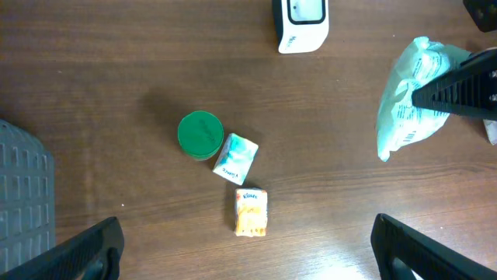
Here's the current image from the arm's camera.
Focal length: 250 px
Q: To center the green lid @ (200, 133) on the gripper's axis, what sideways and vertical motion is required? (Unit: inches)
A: 2.7in left; 3.1in down
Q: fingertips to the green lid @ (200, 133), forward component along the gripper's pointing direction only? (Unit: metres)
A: 0.259m
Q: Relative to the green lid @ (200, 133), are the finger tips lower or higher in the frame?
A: lower
